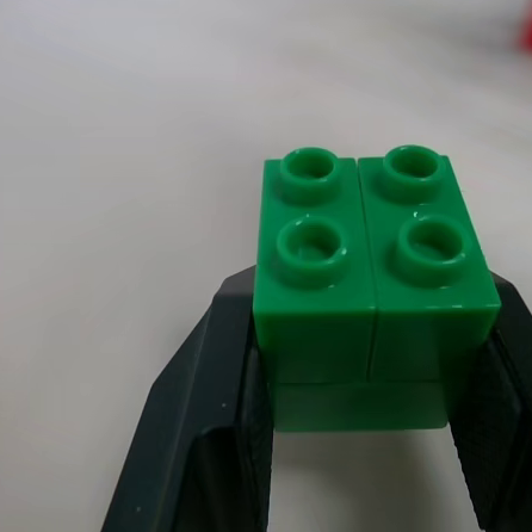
- the green cube real-world length: 50 mm
- estimated width of the green cube: 34 mm
- the green cube depth (from camera): 69 mm
